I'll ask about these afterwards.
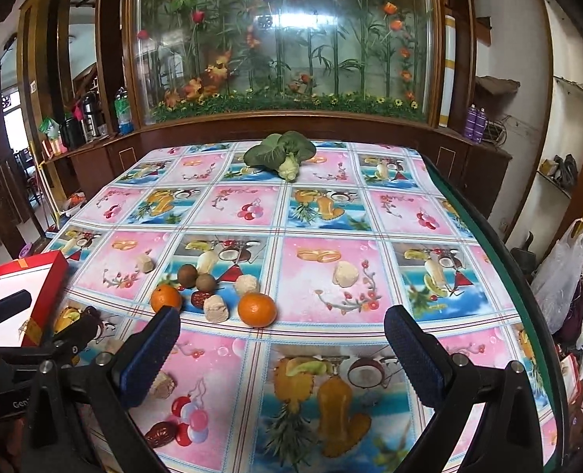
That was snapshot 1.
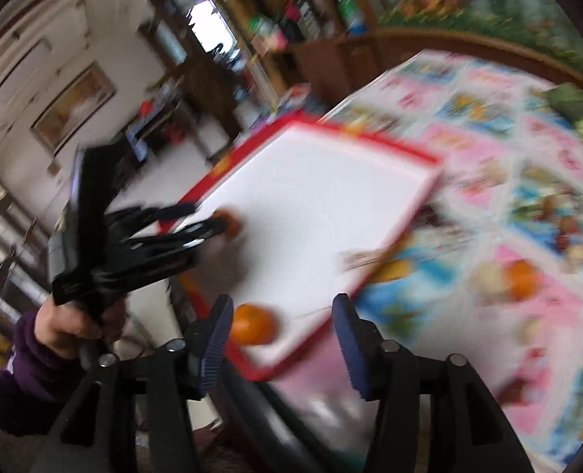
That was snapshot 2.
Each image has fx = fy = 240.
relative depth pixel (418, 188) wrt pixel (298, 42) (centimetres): -106.2
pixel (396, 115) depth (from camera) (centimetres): 31.2
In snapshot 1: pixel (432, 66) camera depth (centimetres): 95.0
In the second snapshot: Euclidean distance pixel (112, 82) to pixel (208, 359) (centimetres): 527.3
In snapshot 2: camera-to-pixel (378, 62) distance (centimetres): 112.5
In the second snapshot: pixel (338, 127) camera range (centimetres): 29.3
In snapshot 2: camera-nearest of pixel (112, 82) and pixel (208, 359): pixel (208, 359)
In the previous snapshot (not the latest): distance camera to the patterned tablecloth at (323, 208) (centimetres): 38.0
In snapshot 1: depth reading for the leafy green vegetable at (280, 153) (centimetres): 43.5
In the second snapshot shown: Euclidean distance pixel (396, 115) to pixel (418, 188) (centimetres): 16.7
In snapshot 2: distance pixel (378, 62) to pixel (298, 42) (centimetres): 58.2
